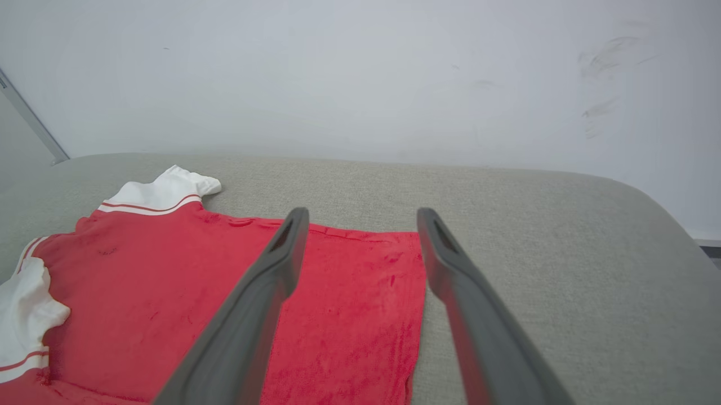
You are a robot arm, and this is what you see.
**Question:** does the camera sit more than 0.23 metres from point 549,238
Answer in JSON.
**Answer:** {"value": true}

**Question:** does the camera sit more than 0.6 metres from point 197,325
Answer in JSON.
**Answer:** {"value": false}

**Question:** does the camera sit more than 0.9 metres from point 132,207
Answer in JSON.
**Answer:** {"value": false}

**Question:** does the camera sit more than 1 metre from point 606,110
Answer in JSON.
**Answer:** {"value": false}

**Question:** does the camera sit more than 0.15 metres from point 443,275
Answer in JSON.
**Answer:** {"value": false}

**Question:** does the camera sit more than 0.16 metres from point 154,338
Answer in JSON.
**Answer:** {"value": true}

